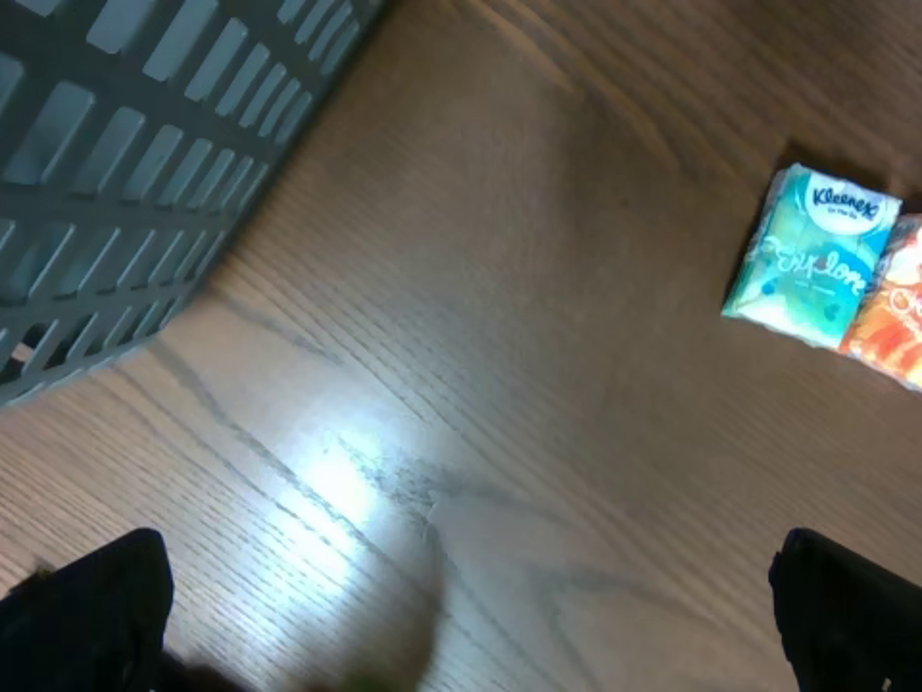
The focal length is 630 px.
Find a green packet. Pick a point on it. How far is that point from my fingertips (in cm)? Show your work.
Where the fingertips would meet: pixel (459, 568), depth ≈ 9.5 cm
Green packet: pixel (803, 281), depth ≈ 28.4 cm
Forward = object depth - fingertip depth = 28.4 - 9.5 = 18.9 cm
Right of the fingertips ≈ 15.6 cm
Down from the fingertips ≈ -6.4 cm
Total distance = sqrt(forward^2 + right^2 + down^2) = sqrt(18.9^2 + 15.6^2 + (-6.4)^2) = 25.3 cm
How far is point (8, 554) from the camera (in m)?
0.35
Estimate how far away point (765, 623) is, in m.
0.33
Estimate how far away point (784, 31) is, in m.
0.30
